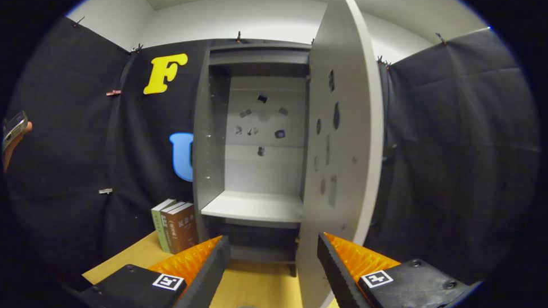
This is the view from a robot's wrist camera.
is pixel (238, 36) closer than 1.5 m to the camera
yep
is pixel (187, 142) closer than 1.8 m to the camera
yep
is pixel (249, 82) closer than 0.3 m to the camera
nope
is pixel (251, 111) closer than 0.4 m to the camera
nope
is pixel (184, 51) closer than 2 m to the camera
yep
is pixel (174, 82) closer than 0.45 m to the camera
nope
